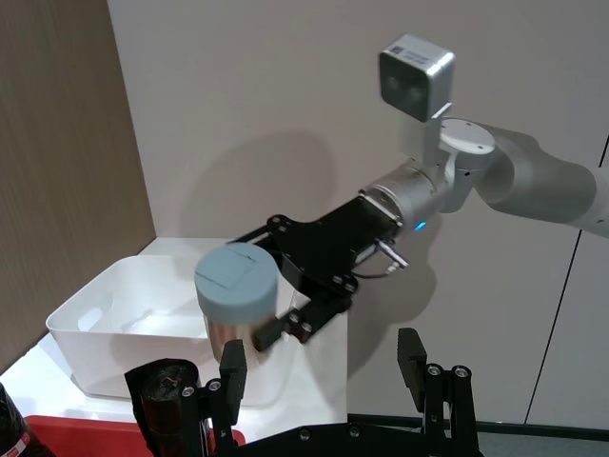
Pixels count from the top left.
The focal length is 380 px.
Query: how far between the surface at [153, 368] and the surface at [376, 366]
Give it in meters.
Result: 0.853
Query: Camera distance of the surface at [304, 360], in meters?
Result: 0.543
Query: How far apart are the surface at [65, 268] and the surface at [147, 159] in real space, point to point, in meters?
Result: 0.320
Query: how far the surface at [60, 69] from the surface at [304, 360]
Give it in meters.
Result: 0.624
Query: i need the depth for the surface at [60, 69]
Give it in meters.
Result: 0.630
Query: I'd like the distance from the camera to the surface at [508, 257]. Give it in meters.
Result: 0.893
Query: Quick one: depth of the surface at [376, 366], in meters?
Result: 1.044
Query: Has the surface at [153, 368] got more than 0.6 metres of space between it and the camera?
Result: no
